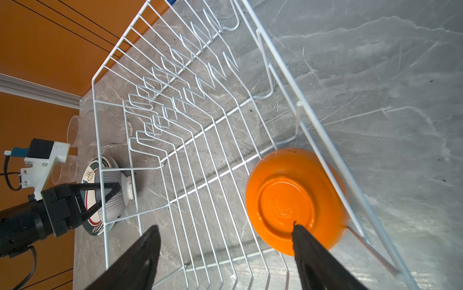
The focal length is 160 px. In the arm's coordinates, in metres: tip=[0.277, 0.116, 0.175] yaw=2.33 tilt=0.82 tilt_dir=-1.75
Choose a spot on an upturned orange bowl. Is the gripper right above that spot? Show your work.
Upturned orange bowl: pixel (295, 200)
Where the gripper would land: (268, 205)
Offset right in the image ≈ 0.026 m
Offset up in the image ≈ 0.007 m
Image right, in the arm's axes = (cos(yaw), sin(yaw)) = (cos(2.33), sin(2.33)) = (-0.688, 0.725)
Image up, in the arm's axes = (-sin(yaw), cos(yaw)) = (-0.725, -0.688)
Move = offset right × image right + offset up × image up = 0.026 × (-0.688, 0.725) + 0.007 × (-0.725, -0.688) = (-0.023, 0.014) m
New position = tip + move = (0.277, 0.116) + (-0.023, 0.014) = (0.254, 0.130) m
Distance to move = √((-0.023)² + 0.014²) = 0.027 m
Lined up (within 0.02 m)? 0.027 ≥ 0.02, so no
